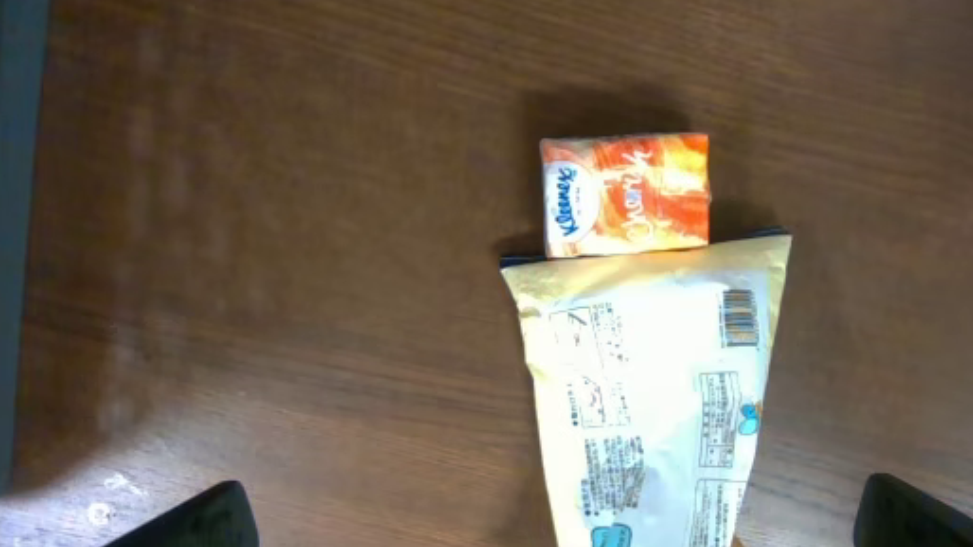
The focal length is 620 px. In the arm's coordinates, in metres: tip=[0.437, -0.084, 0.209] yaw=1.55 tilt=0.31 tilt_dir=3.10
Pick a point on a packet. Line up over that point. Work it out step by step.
Packet: pixel (627, 182)
Spot straight below the gripper: (556, 310)
Error right in the picture ≈ 0.031 m
Error up in the picture ≈ 0.058 m
Picture right, in the arm's axes = (cos(yaw), sin(yaw)) = (cos(1.55), sin(1.55)) = (0.021, 1.000)
Picture up, in the arm's axes = (-sin(yaw), cos(yaw)) = (-1.000, 0.021)
Move = error right × picture right + error up × picture up = 0.031 × (0.021, 1.000) + 0.058 × (-1.000, 0.021) = (-0.057, 0.032) m
Target = tip + move = (0.437, -0.084) + (-0.057, 0.032) = (0.380, -0.052) m
Distance to move = √((-0.057)² + 0.032²) = 0.065 m
Lined up before the move (within 0.02 m)? 0.065 ≥ 0.02, so no
